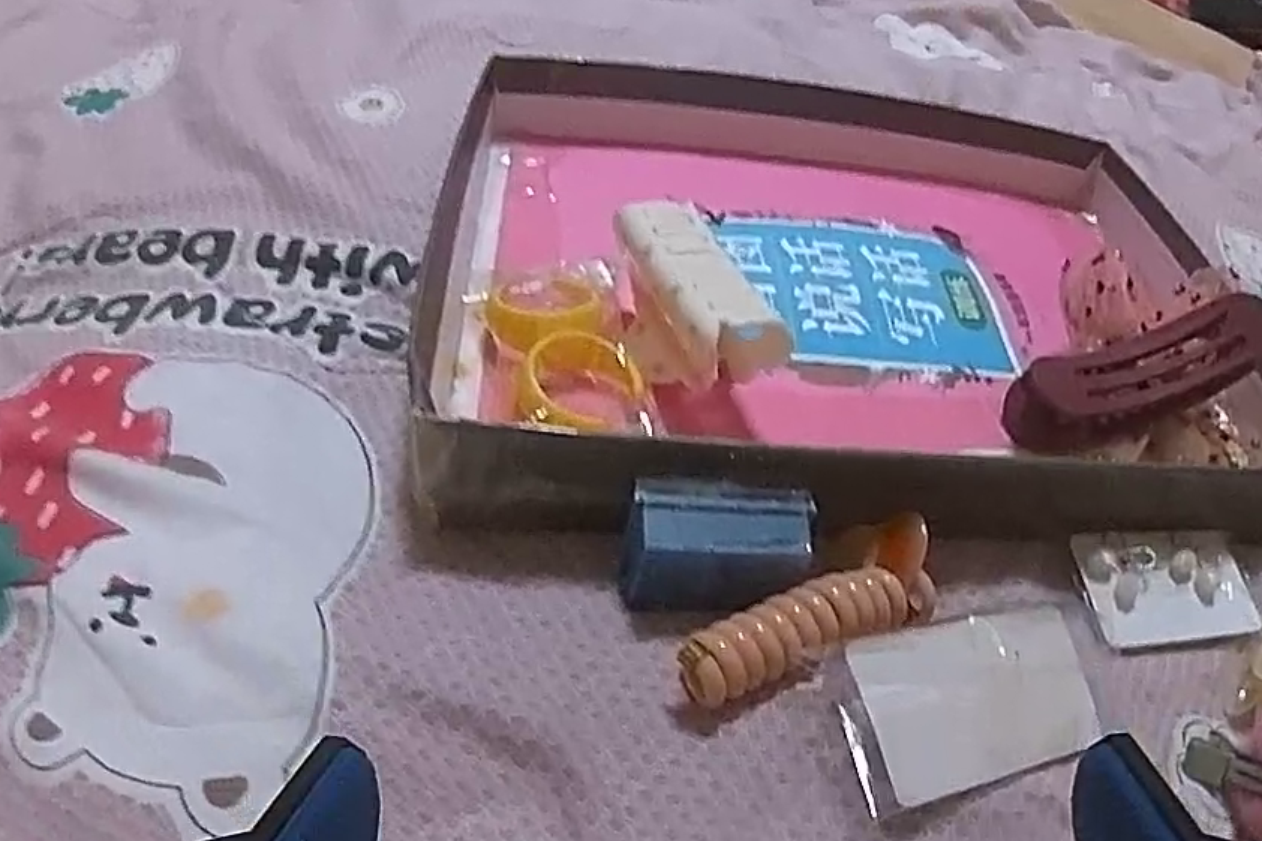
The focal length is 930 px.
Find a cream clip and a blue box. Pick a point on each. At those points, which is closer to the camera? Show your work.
Cream clip: pixel (699, 287), depth ≈ 25.9 cm
Blue box: pixel (714, 541), depth ≈ 21.4 cm
Compare the depths: 21.4 < 25.9
Closer to the camera: blue box
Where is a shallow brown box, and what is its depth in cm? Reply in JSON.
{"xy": [871, 489], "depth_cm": 23.8}
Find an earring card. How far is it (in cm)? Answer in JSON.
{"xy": [1163, 586], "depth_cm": 26.1}
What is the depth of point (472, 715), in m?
0.196
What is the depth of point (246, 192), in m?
0.308
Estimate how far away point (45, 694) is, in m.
0.168
